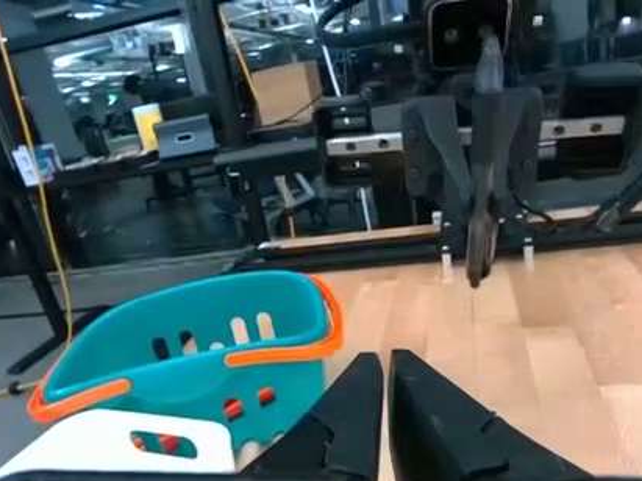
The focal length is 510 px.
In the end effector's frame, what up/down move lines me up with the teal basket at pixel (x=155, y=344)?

16.3 centimeters down

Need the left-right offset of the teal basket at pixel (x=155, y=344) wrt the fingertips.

18.8 centimeters to the left

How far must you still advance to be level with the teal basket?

roughly 34.0 centimeters

